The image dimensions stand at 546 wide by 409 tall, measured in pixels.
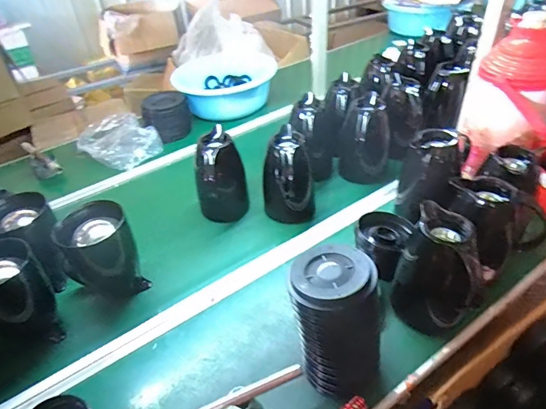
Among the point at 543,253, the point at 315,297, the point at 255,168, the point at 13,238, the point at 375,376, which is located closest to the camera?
the point at 315,297

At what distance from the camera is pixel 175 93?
1.284 m

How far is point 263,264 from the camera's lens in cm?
87.4

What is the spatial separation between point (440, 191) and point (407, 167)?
0.274 ft

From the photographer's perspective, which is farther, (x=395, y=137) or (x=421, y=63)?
(x=421, y=63)

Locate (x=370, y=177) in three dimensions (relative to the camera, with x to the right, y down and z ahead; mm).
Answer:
(257, -72, 1075)

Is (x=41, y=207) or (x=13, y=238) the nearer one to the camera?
(x=13, y=238)

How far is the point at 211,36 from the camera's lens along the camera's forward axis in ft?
6.947

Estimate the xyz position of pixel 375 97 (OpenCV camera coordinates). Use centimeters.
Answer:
(25.8, -27.0, 102.5)

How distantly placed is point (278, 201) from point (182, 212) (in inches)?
9.84

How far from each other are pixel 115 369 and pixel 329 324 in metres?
0.389

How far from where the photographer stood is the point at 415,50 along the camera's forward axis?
1.274 m

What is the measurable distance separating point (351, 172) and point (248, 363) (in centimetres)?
57.3

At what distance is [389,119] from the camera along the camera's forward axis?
3.592ft

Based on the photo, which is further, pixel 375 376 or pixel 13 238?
pixel 13 238

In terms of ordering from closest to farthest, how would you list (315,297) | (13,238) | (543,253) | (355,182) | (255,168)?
(315,297) < (13,238) < (543,253) < (355,182) < (255,168)

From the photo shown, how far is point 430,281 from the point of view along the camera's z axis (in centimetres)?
68.3

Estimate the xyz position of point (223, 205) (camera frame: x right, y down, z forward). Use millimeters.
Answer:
(-123, 2, 978)

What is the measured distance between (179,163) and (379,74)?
64.9cm

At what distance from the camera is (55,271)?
78.4 cm

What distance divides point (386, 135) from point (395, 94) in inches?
5.36

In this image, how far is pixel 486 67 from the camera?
34.93 inches

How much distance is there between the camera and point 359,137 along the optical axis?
37.71 inches
